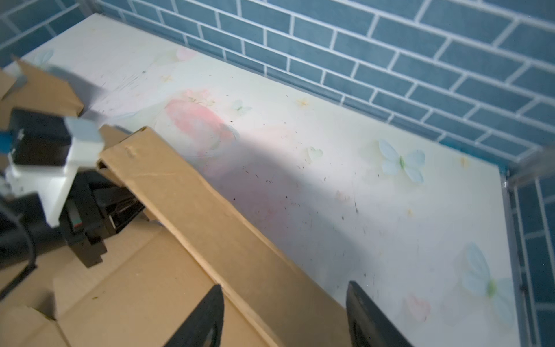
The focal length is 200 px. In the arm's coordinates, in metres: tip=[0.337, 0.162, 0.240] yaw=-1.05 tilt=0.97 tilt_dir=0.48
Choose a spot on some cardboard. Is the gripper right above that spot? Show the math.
Cardboard: pixel (211, 228)
Spot straight below the gripper: (270, 296)
Gap right in the picture: about -0.052 m
Gap up in the picture: about 0.044 m
Picture right, in the arm's axes = (cos(yaw), sin(yaw)) = (cos(-1.05), sin(-1.05)) = (0.498, -0.867)
Picture up, in the arm's axes = (-sin(yaw), cos(yaw)) = (0.867, 0.498)
Move = gap right * picture right + gap up * picture up = -0.052 * (0.498, -0.867) + 0.044 * (0.867, 0.498) = (0.012, 0.067) m
Target = tip + move = (0.337, 0.162) + (0.012, 0.067) = (0.349, 0.229) m
Length of the move = sqrt(0.012^2 + 0.067^2) = 0.068 m
Lined up (within 0.02 m)? 0.068 >= 0.02, so no
